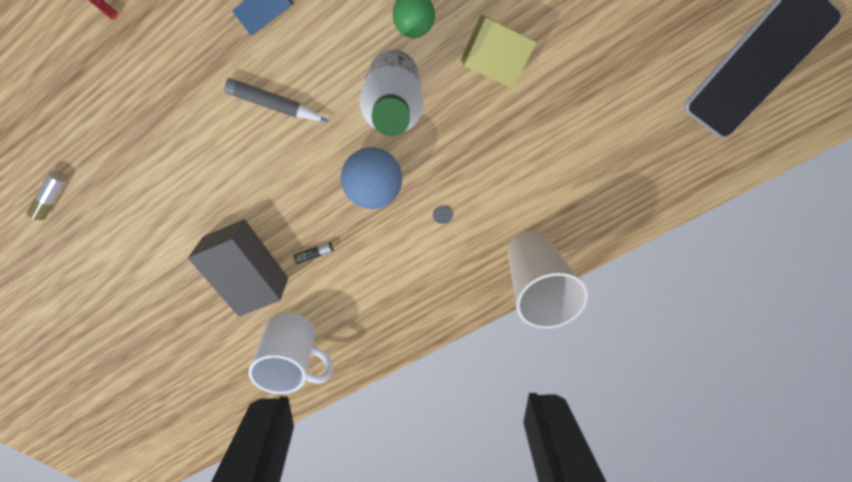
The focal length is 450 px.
Question: Say whether I should move up or down, in my camera's view, to point at the block at column 497, row 51.
Answer: up

Question: Say whether I should move up or down, in my camera's view, to point at the block at column 259, row 13.
Answer: up

Question: Say whether I should move up or down, in my camera's view, to point at the ball at column 413, row 17.
Answer: up

